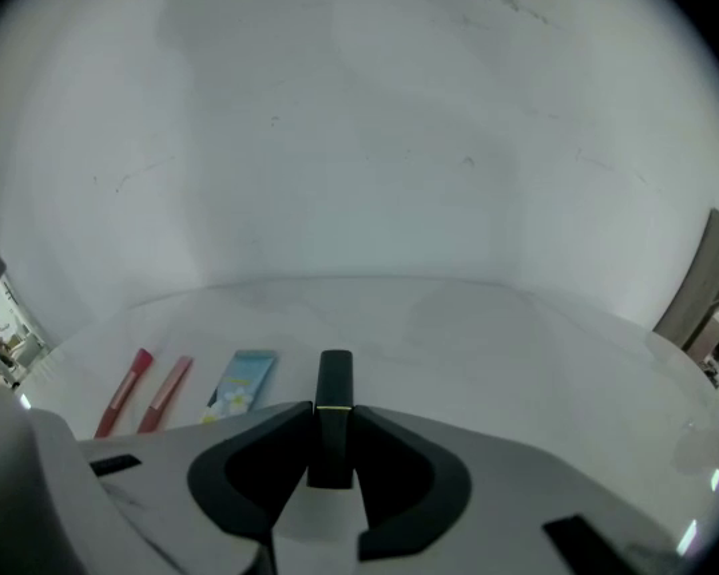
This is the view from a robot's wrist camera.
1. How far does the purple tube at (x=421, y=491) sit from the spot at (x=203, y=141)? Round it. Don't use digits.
not in view
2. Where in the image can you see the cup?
no cup visible
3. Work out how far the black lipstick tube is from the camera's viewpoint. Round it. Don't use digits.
eleven centimetres
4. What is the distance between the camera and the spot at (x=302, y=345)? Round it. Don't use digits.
fifteen centimetres
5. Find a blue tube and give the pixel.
(x=241, y=383)
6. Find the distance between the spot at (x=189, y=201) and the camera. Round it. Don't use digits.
eighteen centimetres
